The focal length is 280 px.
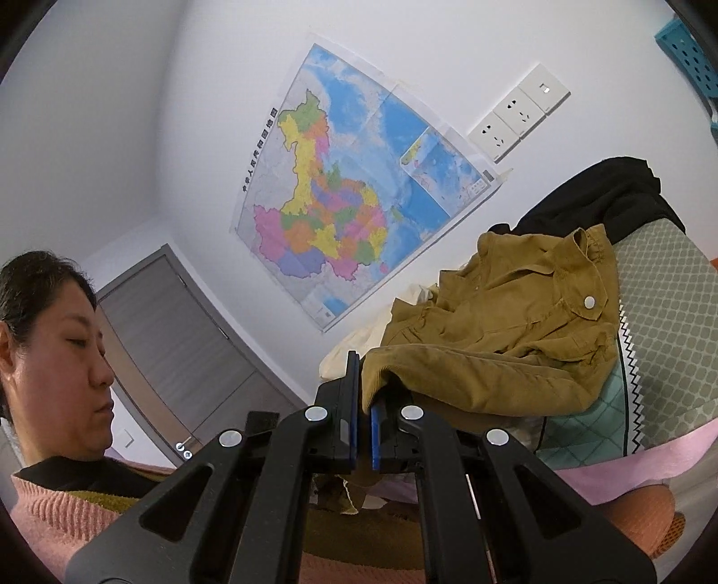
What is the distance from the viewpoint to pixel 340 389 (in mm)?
96

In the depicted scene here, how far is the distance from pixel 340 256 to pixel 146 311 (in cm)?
152.0

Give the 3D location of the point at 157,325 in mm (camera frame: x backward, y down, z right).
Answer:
(-1485, 227, -1353)

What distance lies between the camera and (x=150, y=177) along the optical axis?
1410mm

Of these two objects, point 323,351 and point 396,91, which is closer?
point 396,91

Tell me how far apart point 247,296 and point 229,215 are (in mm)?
497

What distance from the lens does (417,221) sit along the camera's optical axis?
27.72 inches

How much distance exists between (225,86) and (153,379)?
1658mm

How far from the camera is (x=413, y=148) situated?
593 millimetres

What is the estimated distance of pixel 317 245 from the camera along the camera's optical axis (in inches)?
37.53

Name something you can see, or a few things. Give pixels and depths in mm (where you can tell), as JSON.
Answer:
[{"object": "grey patterned quilt", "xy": [663, 315]}, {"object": "coloured map", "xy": [350, 189], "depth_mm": 753}, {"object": "black garment", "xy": [601, 193]}, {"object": "person", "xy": [49, 360]}]

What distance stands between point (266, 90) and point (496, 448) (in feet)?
3.223

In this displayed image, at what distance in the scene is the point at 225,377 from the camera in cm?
158.1

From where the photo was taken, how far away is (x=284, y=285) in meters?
1.204

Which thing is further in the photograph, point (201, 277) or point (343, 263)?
point (201, 277)

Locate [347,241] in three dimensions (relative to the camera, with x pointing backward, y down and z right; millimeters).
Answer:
(-870, -161, -37)

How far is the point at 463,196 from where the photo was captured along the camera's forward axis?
0.600m

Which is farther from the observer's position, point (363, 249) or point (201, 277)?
point (201, 277)
